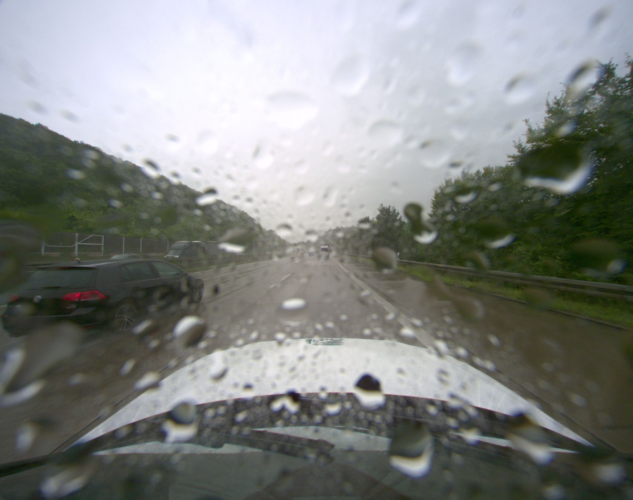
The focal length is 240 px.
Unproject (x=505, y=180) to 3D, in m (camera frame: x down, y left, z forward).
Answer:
(-3.67, -10.07, 12.93)

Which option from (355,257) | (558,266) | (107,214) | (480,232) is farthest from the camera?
(107,214)

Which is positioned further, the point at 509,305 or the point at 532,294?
the point at 532,294

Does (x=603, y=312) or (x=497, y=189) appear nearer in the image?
(x=603, y=312)

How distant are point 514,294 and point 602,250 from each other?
413cm

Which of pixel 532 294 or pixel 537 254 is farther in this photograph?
pixel 537 254

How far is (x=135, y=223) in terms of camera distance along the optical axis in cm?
5443

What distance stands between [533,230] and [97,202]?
6672 cm

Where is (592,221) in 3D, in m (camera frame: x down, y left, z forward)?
(-1.02, -10.33, 9.02)

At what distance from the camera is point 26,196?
63382mm

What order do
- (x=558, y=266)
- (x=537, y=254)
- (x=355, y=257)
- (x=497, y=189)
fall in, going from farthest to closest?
(x=355, y=257), (x=497, y=189), (x=537, y=254), (x=558, y=266)

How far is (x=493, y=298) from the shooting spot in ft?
24.6

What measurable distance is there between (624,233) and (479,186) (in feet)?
28.2

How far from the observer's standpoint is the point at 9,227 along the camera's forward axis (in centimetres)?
2747

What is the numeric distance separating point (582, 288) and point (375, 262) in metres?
19.8

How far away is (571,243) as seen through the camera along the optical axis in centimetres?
968

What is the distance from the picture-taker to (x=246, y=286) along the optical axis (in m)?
10.2

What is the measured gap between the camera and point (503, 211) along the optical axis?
13.3 m

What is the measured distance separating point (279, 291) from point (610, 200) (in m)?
11.9

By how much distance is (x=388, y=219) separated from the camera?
136 ft

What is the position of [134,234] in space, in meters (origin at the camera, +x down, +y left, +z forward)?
(-2.76, 35.94, 45.56)

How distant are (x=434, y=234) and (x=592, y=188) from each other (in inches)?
468

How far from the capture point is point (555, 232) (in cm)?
1079
